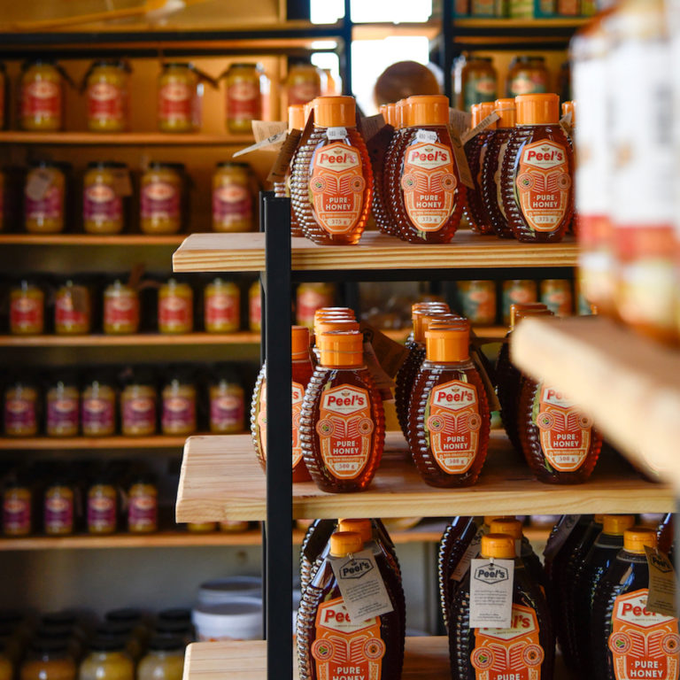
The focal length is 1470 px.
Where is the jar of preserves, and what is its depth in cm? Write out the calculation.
Pixel: (45, 197)
Edges: (42, 233), (49, 160)
Size in pixels = √((49 − 42)² + (233 − 160)²) = 73 px
Physical size ≈ 14.2 cm
Distance from the camera = focal length × physical size / size in pixels = 1470 × 14.2 / 73 = 285.9 cm
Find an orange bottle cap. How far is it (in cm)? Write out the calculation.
Pixel: (537, 109)
Edges: (517, 109), (559, 109)
Size in pixels = 559 − 517 = 42 px
Physical size ≈ 4.1 cm
Distance from the camera = focal length × physical size / size in pixels = 1470 × 4.1 / 42 = 143.5 cm
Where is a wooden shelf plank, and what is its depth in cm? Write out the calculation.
Pixel: (402, 488)
Edges: (182, 484), (671, 495)
Size in pixels = √((671 − 182)² + (495 − 484)²) = 489 px
Physical size ≈ 47.0 cm
Distance from the camera = focal length × physical size / size in pixels = 1470 × 47.0 / 489 = 141.3 cm
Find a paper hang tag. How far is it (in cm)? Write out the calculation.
Pixel: (361, 585)
Edges: (347, 555), (374, 615)
Size in pixels = √((374 − 347)² + (615 − 555)²) = 66 px
Physical size ≈ 6.6 cm
Distance from the camera = focal length × physical size / size in pixels = 1470 × 6.6 / 66 = 147.0 cm
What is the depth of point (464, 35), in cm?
283.5
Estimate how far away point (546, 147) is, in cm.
142.8
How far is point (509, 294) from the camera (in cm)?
288.6
